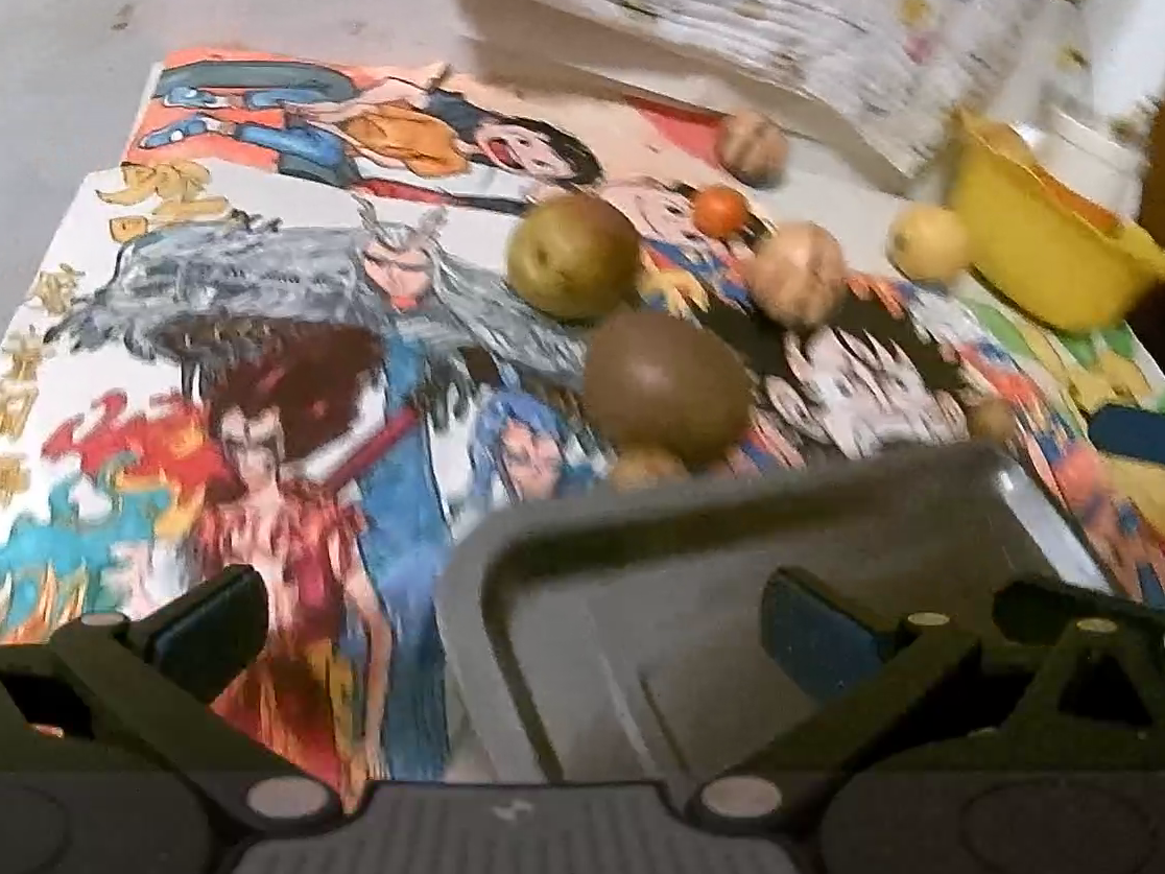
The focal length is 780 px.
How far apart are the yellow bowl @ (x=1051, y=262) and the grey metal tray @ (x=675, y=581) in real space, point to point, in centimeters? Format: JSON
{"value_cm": 42.6}

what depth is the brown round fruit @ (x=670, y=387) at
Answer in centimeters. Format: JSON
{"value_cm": 25.8}

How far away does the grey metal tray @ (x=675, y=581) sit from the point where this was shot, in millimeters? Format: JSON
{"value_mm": 231}

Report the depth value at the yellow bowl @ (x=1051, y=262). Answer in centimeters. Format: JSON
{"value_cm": 45.3}

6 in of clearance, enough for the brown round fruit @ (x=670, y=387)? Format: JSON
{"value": true}

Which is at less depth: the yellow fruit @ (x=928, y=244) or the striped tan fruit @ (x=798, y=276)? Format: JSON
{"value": "striped tan fruit"}

